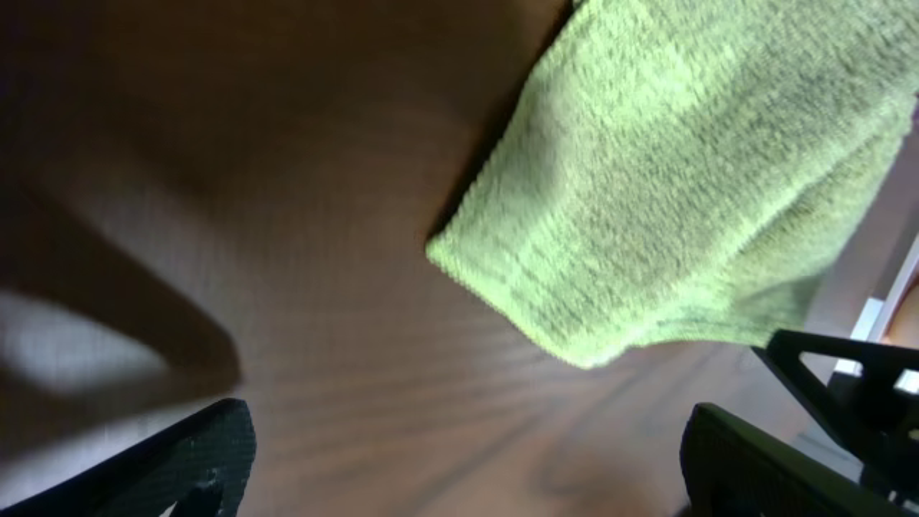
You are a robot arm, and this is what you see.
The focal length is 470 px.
claw tip to the green cloth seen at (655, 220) distance	9.5 centimetres
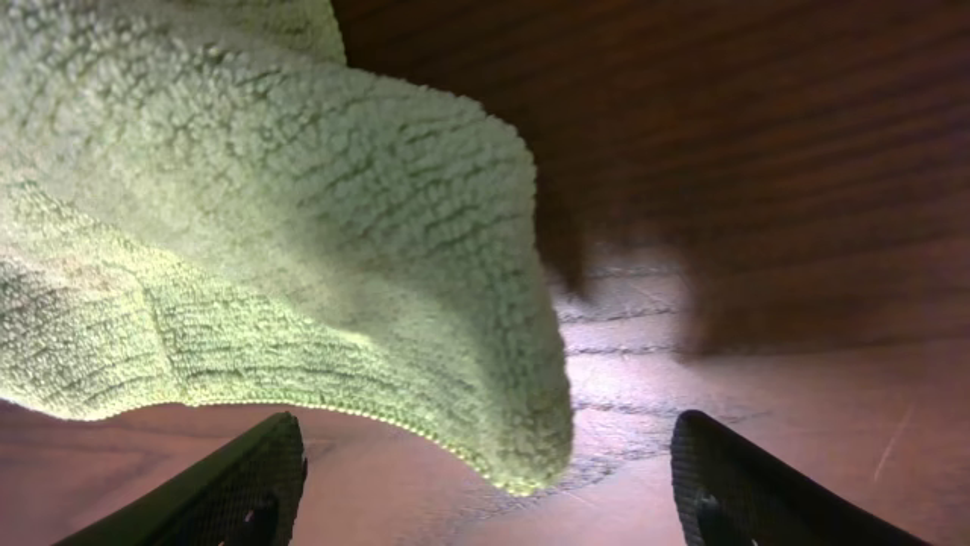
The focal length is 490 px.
claw tip to the green cloth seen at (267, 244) distance	5.4 centimetres
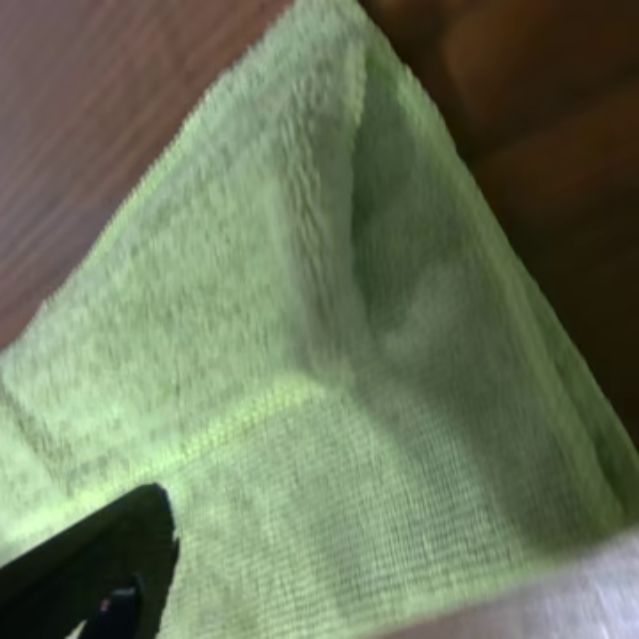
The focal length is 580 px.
claw tip to the green cloth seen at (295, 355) distance	5.1 centimetres
